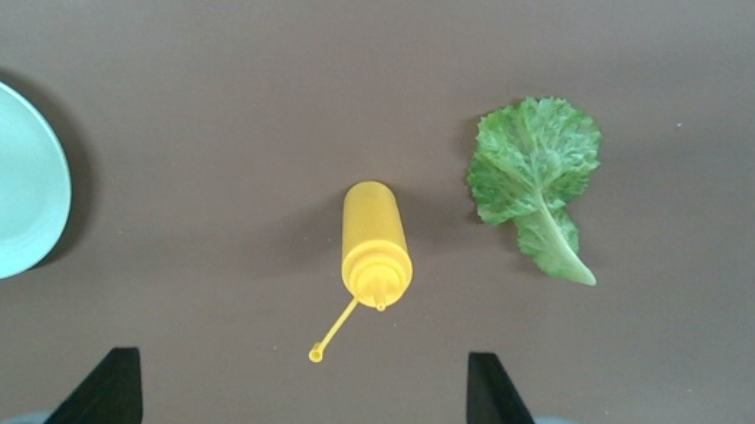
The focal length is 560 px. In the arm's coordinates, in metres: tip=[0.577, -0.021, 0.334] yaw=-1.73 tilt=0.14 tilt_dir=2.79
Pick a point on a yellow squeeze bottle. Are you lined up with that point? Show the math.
Yellow squeeze bottle: pixel (376, 256)
Where the gripper would land: (339, 133)
Gap right in the image: about 0.027 m
Gap up in the image: about -0.053 m
Image right, in the arm's axes = (cos(yaw), sin(yaw)) = (cos(-1.73), sin(-1.73)) = (-0.159, -0.987)
Image up, in the arm's axes = (-sin(yaw), cos(yaw)) = (0.987, -0.159)
Move = gap right * image right + gap up * image up = 0.027 * (-0.159, -0.987) + (-0.053) * (0.987, -0.159) = (-0.057, -0.018) m
New position = tip + move = (0.577, -0.021) + (-0.057, -0.018) = (0.520, -0.039) m
Length of the move = sqrt((-0.057)^2 + (-0.018)^2) = 0.060 m
Lined up (within 0.02 m)? 0.060 >= 0.02, so no
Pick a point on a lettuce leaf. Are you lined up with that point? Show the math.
Lettuce leaf: pixel (535, 158)
Where the gripper would land: (339, 133)
Gap right in the image: about 0.168 m
Gap up in the image: about -0.021 m
Image right, in the arm's axes = (cos(yaw), sin(yaw)) = (cos(-1.73), sin(-1.73)) = (-0.159, -0.987)
Image up, in the arm's axes = (-sin(yaw), cos(yaw)) = (0.987, -0.159)
Move = gap right * image right + gap up * image up = 0.168 * (-0.159, -0.987) + (-0.021) * (0.987, -0.159) = (-0.047, -0.162) m
New position = tip + move = (0.577, -0.021) + (-0.047, -0.162) = (0.530, -0.183) m
Length of the move = sqrt((-0.047)^2 + (-0.162)^2) = 0.169 m
Lined up (within 0.02 m)? 0.169 >= 0.02, so no
